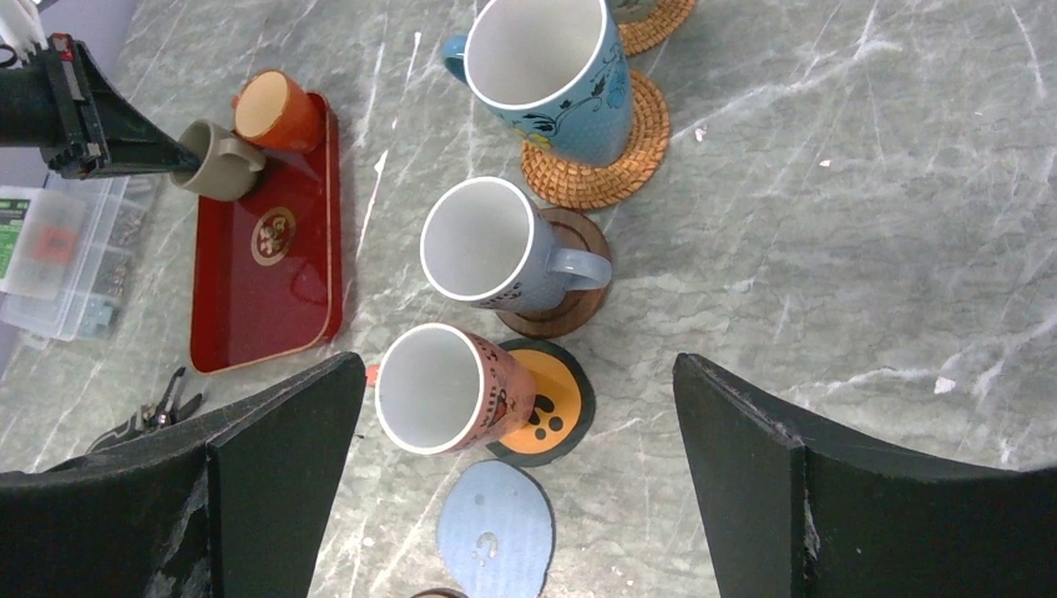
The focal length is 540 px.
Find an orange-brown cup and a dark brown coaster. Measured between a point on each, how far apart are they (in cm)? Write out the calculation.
Orange-brown cup: pixel (277, 115), depth ≈ 44.0 cm
Dark brown coaster: pixel (537, 324), depth ≈ 35.8 cm
Gap across the image ≈ 27.1 cm
Depth gap = 44.0 − 35.8 = 8.2 cm
Distance = √(gap across the image² + depth gap²) = √(27.1² + 8.2²) = 28.3 cm
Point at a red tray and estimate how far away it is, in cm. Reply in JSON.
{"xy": [266, 302], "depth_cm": 47.6}
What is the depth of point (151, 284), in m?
0.559
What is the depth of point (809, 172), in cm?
31.5
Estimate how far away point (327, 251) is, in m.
0.459
